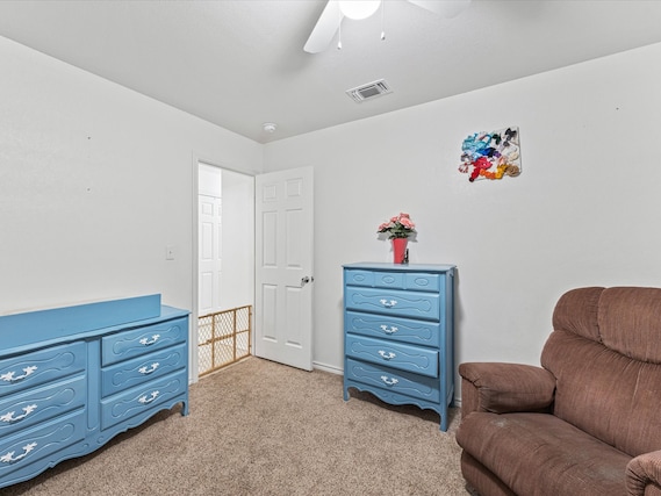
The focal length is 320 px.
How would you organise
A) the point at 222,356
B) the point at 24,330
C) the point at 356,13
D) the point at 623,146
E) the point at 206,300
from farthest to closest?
the point at 206,300, the point at 222,356, the point at 623,146, the point at 24,330, the point at 356,13

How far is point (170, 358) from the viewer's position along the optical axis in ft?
7.07

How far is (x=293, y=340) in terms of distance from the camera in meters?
3.22

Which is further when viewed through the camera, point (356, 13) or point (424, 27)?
point (424, 27)

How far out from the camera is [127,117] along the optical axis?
230cm

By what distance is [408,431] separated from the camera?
217 centimetres

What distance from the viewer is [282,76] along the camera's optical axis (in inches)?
83.9

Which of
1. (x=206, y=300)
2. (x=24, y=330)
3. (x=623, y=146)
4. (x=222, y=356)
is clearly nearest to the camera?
(x=24, y=330)

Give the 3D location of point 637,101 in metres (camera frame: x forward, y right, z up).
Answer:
(1.98, 1.79, 0.86)

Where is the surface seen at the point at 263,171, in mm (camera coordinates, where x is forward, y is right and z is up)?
(3553, -755, 850)

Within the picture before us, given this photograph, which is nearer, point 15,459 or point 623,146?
point 15,459

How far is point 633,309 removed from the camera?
1.62 metres

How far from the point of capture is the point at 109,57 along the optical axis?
191 centimetres

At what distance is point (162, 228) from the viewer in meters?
2.53

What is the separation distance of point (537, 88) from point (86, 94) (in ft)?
9.87

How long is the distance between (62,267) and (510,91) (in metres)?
3.20

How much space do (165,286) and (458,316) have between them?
233 centimetres

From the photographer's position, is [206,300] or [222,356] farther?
[206,300]

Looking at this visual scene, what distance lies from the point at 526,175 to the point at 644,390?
1.38 meters

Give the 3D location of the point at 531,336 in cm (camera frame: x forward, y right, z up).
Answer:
(228, 137, -61)

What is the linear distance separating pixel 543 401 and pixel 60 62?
3.36 metres

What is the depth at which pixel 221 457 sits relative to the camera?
1844 mm
